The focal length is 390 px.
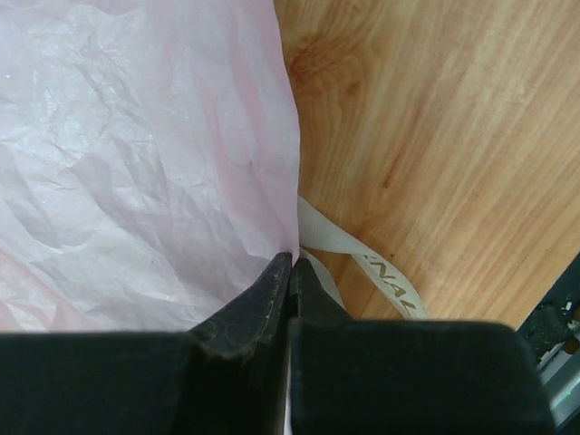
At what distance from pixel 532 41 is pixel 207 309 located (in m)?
0.15

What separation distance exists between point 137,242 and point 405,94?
119 mm

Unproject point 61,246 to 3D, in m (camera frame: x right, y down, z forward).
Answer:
(-0.097, 0.013, 0.170)

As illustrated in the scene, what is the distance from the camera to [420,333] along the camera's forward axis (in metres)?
0.03

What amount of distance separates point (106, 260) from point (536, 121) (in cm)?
17.1

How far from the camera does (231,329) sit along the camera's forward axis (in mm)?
78

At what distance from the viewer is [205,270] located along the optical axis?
162 mm

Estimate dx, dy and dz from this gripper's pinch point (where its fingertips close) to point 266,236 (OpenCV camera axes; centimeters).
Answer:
(-1.0, -1.0, 0.1)

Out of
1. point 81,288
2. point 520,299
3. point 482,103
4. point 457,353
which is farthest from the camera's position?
point 81,288

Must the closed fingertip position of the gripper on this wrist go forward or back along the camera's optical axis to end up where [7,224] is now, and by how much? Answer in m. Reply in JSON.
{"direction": "forward", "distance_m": 0.022}

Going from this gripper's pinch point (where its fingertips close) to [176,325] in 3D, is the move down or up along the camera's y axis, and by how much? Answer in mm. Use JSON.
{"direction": "down", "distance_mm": 30}

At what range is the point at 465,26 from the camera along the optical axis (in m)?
0.12

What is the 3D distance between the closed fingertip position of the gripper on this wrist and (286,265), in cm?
2.1

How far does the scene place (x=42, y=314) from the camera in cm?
18.7

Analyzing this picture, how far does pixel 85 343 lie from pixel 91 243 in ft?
0.48

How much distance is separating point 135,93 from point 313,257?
89 millimetres

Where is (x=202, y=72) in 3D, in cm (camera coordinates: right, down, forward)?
(-3.0, -4.9, 13.3)

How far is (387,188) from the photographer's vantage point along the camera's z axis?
14.0cm

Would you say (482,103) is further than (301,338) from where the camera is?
Yes

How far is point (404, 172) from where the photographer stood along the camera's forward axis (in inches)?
5.35

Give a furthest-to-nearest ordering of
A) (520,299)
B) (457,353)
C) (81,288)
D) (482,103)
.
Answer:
(81,288) → (520,299) → (482,103) → (457,353)

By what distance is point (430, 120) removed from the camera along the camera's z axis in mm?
127

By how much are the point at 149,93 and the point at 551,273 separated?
0.16m

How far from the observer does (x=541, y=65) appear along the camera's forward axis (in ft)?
0.37

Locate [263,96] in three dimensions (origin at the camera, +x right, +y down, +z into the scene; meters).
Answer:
(-0.009, -0.041, 0.132)

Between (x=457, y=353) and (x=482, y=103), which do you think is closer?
(x=457, y=353)

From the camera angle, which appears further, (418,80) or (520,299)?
(520,299)
